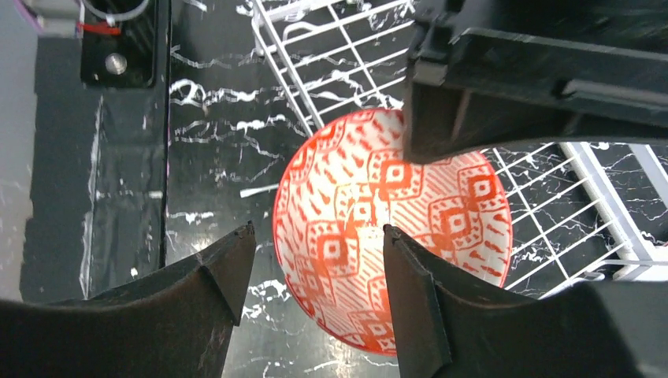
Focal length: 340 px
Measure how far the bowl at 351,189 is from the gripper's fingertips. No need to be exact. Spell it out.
six centimetres
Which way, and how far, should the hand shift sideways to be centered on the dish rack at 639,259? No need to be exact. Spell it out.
thirty-six centimetres to the right
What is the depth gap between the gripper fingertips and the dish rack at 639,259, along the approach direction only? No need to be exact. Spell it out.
ten centimetres
